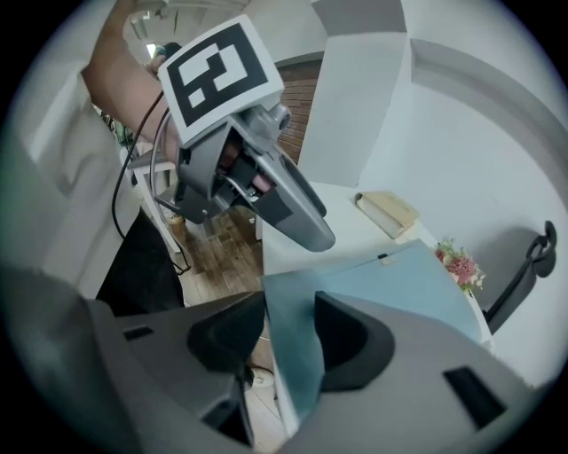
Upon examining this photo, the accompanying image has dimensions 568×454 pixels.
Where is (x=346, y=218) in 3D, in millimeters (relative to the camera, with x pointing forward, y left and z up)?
(314, -141, 15)

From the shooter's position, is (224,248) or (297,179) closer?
(297,179)

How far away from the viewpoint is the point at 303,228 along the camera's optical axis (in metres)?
0.114

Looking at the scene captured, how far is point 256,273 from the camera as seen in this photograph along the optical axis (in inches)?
37.30

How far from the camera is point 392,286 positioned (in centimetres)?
12.3

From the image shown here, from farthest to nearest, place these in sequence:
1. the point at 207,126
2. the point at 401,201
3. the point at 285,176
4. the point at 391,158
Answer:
the point at 391,158, the point at 401,201, the point at 285,176, the point at 207,126

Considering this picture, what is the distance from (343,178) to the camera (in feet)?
2.001

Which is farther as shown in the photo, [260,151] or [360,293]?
[360,293]

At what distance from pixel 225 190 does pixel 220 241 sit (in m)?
1.133

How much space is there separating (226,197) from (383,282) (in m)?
0.191

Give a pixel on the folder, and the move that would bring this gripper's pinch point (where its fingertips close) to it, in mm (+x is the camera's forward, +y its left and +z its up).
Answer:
(399, 284), offset (19, -140, -19)

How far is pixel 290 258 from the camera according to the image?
0.200 m

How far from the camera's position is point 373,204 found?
1.057ft

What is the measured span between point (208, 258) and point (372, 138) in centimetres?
127.2

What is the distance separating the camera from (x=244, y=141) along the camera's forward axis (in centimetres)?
7.9

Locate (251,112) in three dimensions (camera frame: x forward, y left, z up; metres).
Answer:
(0.082, 0.028, 0.085)

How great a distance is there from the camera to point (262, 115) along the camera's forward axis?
0.086m

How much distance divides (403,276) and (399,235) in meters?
0.222
